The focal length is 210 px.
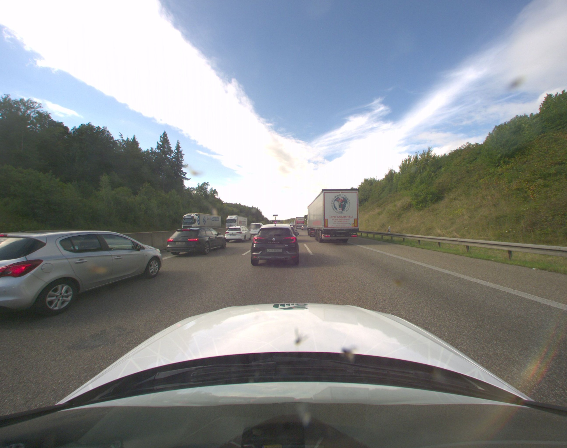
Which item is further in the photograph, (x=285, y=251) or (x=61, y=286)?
(x=285, y=251)

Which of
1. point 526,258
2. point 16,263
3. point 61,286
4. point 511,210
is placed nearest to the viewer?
point 16,263

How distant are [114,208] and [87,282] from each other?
40.9m

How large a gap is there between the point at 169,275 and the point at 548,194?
68.6 ft

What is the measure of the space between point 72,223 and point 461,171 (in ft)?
169

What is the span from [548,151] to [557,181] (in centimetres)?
519

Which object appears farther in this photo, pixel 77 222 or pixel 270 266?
pixel 77 222

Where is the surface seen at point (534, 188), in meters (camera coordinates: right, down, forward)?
(16.55, -2.27, 14.24)

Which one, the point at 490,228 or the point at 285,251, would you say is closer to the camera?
the point at 285,251

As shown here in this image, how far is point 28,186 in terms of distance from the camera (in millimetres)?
26693

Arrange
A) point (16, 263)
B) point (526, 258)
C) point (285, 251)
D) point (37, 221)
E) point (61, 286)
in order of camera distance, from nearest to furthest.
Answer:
point (16, 263) < point (61, 286) < point (285, 251) < point (526, 258) < point (37, 221)

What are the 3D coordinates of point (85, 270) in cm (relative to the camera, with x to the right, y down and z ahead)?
(-399, 93, 418)

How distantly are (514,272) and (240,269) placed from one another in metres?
8.42

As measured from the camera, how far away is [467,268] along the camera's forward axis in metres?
7.02

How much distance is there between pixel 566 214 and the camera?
394 inches

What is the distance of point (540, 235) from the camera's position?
34.2 feet

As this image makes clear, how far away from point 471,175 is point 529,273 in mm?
23931

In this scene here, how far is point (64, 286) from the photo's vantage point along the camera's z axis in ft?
12.4

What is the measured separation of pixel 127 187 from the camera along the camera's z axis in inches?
2417

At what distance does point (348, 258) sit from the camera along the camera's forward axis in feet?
30.4

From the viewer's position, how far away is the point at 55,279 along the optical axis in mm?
3701

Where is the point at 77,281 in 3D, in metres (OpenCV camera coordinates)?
(-4.07, 1.11, 4.10)

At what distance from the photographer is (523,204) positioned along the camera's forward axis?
13946mm
